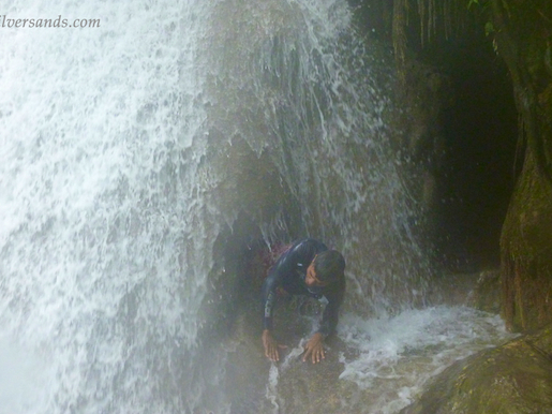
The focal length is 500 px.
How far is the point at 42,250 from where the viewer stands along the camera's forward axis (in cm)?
519

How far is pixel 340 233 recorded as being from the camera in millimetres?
5422

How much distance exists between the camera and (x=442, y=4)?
4574 mm

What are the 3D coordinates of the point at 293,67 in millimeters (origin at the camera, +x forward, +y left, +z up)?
(5696, -194, 1583)

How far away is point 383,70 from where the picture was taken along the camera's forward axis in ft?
19.0

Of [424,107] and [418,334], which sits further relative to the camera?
[424,107]

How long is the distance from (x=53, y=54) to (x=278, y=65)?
3012 millimetres

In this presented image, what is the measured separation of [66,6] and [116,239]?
12.1 ft

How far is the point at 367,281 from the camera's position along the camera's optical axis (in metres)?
5.20

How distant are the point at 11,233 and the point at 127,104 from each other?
1.89m

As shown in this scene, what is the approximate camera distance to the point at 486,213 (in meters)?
5.65

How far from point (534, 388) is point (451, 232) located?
2983mm

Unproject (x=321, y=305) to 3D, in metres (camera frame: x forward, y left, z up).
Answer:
(4.81, -0.43, -0.94)

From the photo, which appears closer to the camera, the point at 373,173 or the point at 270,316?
the point at 270,316

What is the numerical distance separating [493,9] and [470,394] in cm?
223

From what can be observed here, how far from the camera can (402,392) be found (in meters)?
3.62

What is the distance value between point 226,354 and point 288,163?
2095 millimetres

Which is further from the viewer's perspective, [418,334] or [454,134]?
[454,134]

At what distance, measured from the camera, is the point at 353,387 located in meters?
3.82

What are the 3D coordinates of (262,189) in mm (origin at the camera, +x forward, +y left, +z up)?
(5269, 146, 185)

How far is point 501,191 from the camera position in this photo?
563 cm
